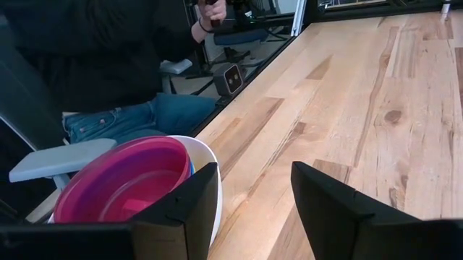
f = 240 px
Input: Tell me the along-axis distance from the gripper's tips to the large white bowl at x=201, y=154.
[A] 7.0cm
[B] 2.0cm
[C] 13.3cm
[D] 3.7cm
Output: C
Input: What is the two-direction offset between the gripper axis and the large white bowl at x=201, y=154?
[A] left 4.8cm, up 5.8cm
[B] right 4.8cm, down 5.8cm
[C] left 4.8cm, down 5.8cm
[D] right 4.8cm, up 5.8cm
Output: C
